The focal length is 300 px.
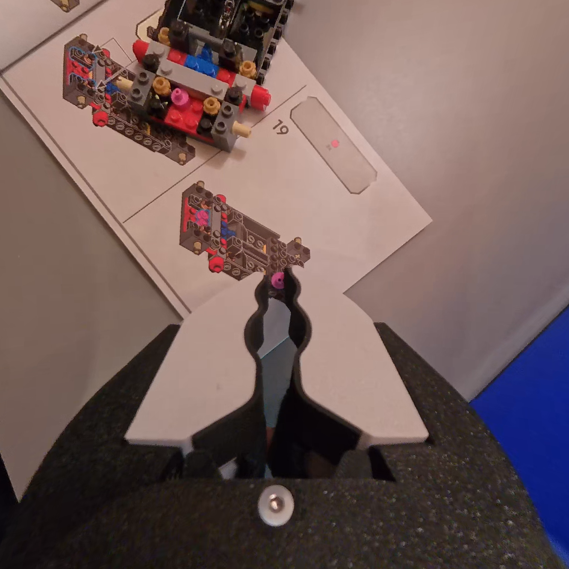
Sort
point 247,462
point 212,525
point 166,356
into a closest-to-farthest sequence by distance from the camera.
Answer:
point 212,525 → point 166,356 → point 247,462

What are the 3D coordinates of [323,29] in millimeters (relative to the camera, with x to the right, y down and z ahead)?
(20, -132, 164)

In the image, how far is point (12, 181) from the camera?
0.150 meters

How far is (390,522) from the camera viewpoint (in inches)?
1.81

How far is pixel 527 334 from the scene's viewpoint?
0.157 metres

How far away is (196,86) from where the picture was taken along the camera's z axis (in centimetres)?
14.1

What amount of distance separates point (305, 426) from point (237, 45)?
159mm

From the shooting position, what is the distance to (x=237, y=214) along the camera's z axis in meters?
0.152

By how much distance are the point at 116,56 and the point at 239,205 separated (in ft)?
0.316

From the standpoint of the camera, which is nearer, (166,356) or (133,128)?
(166,356)

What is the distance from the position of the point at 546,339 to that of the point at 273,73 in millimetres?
190

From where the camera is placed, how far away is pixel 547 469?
94 millimetres

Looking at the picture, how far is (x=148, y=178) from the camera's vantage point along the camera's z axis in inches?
5.96

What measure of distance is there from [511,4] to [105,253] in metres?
0.250

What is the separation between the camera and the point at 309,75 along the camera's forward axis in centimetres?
16.1

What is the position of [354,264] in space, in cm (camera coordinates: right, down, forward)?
(3.5, -0.9, 15.5)

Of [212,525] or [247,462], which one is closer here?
[212,525]

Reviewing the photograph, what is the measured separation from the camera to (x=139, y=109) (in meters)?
0.146

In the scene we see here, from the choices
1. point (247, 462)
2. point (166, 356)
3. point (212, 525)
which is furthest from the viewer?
point (247, 462)

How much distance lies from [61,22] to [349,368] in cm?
20.7

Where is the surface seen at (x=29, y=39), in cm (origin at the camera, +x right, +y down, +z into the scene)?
(-12.3, -11.7, 14.9)

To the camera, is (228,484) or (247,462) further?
(247,462)

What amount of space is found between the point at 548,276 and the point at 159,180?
0.205m
